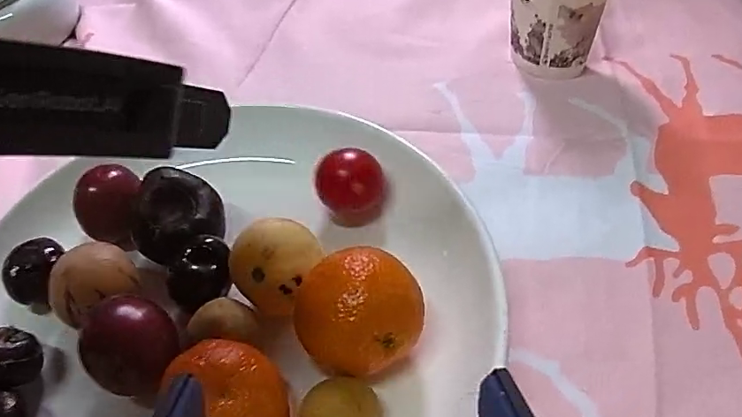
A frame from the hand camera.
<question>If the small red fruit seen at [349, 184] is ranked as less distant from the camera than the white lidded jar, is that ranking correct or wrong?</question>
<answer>Correct</answer>
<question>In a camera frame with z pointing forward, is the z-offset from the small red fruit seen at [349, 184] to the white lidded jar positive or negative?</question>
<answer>Positive</answer>
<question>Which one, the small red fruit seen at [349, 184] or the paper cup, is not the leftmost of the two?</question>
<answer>The paper cup</answer>
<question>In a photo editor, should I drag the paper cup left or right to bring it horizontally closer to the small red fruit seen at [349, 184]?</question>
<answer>Left</answer>
